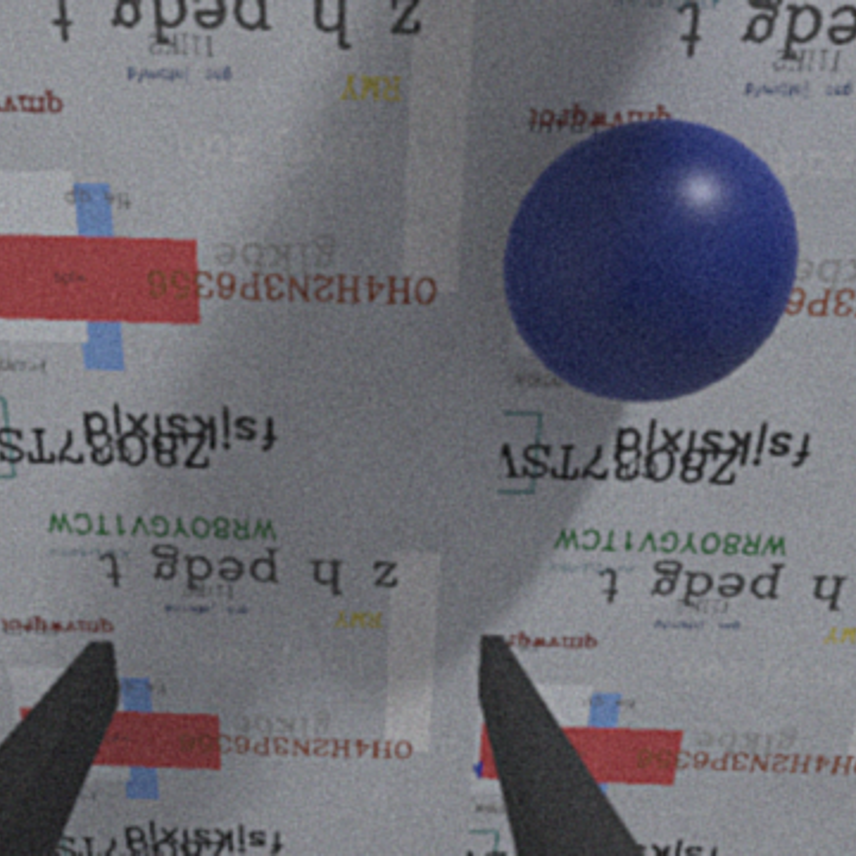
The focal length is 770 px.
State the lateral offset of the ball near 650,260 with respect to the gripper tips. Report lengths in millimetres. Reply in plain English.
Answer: The lateral offset of the ball near 650,260 from the gripper fingertips is 70mm right.
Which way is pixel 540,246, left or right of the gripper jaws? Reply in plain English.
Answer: Relative to my fingers, pixel 540,246 is on my right.
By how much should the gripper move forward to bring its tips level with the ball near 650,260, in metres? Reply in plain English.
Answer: The approach-axis offset between the TCP and the ball near 650,260 is 0.039m.
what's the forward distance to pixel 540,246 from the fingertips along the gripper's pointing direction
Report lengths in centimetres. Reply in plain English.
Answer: To be level with pixel 540,246, the gripper must still advance 5.5cm.
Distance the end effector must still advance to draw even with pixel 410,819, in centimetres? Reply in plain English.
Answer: For the fingertips to be even with pixel 410,819, the arm must advance 11.0cm.
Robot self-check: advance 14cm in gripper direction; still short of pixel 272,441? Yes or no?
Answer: No.
